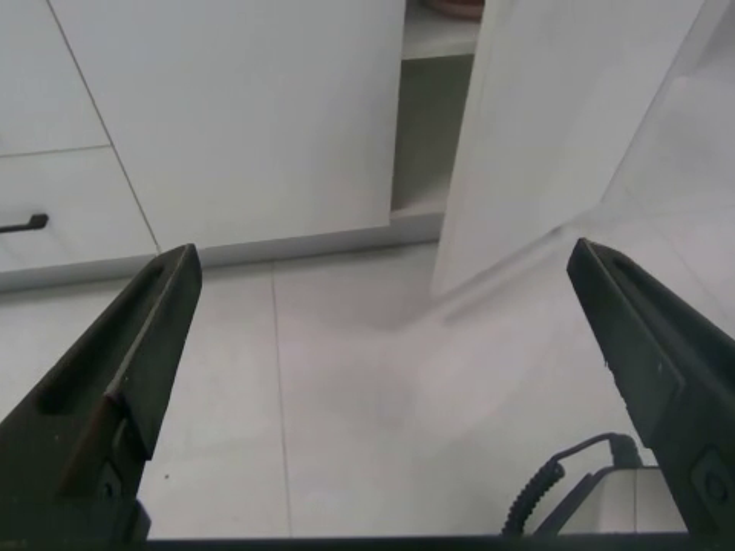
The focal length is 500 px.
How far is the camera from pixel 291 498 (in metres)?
0.692

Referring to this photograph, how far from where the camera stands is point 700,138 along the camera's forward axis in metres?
1.214

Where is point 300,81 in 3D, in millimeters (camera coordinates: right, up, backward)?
(-89, 253, -654)

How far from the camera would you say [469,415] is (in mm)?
781

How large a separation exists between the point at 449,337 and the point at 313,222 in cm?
30.5

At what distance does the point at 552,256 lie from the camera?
994mm

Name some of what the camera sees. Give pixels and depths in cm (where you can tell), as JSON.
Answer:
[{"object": "open door", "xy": [553, 124]}, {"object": "shelf", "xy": [432, 37], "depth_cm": 65.5}]

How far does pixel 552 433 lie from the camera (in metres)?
0.770

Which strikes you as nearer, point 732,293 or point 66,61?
point 66,61

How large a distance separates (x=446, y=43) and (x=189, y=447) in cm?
67.4

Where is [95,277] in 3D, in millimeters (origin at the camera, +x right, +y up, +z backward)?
(-507, -4, -907)

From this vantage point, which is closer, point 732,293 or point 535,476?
point 535,476

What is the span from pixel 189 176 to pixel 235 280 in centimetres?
25.6

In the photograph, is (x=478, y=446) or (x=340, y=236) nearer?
(x=478, y=446)

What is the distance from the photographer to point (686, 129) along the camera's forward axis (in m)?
1.226

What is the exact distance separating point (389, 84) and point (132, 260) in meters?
0.533

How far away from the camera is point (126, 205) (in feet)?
2.431

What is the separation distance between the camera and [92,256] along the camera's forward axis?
0.801 metres
